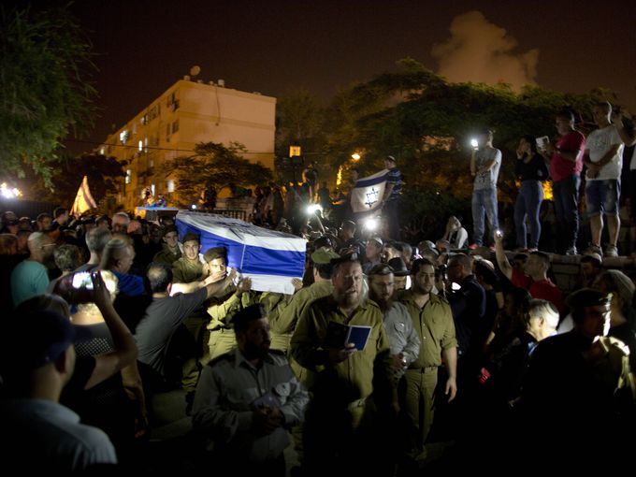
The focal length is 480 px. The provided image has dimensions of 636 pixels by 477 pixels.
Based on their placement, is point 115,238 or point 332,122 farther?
point 332,122

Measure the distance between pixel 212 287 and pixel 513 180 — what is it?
62.8 ft

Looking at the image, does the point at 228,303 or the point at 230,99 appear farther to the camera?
the point at 230,99

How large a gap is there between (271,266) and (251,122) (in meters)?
56.6

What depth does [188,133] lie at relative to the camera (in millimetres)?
56250

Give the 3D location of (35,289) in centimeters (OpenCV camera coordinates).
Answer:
(-321, 58, 544)

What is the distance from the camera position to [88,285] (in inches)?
131

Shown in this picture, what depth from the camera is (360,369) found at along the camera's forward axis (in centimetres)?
364

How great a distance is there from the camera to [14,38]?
38.2 ft

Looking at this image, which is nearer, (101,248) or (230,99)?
(101,248)

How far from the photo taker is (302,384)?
3.48 meters

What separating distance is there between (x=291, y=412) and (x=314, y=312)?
98 centimetres

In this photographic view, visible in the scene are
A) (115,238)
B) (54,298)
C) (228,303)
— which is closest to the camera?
(54,298)

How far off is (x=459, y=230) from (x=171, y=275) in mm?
7164

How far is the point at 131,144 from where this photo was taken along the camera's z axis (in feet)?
244

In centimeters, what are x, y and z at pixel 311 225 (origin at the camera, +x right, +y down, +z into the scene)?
(-15, -32, 1212)

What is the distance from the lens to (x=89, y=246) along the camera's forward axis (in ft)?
16.9

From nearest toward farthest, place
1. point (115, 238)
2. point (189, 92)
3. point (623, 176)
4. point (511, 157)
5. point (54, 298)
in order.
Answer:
point (54, 298), point (115, 238), point (623, 176), point (511, 157), point (189, 92)

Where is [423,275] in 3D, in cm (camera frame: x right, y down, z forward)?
(100, 35, 455)

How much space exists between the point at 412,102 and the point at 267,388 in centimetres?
2182

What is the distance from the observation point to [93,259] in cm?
513

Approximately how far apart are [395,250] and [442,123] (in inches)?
656

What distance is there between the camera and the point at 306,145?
57.2 meters
